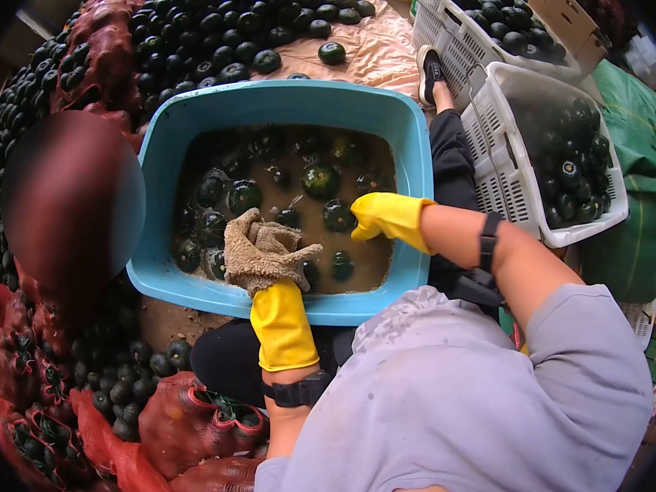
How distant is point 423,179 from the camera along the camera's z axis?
1.358 ft

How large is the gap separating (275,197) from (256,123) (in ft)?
0.634

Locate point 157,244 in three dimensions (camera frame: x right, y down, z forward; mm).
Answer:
(-393, -2, 485)

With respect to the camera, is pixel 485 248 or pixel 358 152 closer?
pixel 485 248

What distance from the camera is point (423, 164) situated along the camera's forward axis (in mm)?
416

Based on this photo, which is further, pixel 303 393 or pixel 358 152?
pixel 358 152

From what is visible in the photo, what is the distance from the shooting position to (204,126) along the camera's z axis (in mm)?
526

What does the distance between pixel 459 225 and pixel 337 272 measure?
0.992ft

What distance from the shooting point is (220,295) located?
1.551ft

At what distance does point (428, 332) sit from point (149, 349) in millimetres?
885

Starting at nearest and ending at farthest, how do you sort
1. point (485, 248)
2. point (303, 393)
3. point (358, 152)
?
point (485, 248) → point (303, 393) → point (358, 152)

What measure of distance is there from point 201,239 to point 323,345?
1.224ft

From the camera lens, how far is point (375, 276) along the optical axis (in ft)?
1.818

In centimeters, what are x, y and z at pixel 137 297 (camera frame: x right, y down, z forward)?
(-67.9, 18.9, 69.8)

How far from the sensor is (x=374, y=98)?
48.8 cm

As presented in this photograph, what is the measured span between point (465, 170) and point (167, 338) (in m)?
1.027

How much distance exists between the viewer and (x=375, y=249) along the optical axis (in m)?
0.550

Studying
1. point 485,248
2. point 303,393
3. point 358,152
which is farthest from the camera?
point 358,152

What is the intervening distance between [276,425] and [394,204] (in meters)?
0.376

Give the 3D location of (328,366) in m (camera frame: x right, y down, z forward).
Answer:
(0.001, 0.192, 0.372)

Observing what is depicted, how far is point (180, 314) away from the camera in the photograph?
720 mm

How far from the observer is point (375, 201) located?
0.428 metres
